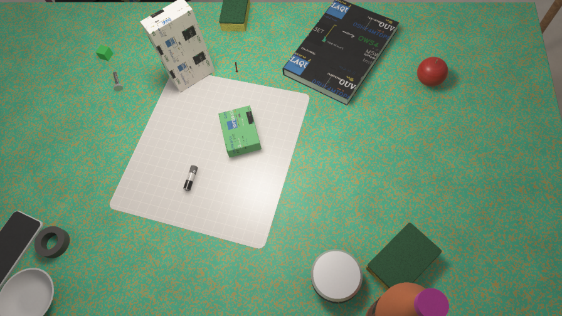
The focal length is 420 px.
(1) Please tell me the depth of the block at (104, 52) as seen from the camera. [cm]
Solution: 94.9
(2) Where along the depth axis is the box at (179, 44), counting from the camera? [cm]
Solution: 80.5
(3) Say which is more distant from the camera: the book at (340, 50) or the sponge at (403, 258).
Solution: book
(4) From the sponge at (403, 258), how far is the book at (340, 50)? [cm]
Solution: 45.2
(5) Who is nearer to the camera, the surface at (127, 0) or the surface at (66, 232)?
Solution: surface at (66, 232)
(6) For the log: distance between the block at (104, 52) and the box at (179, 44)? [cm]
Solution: 25.2
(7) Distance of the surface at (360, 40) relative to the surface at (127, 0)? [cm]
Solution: 145.7
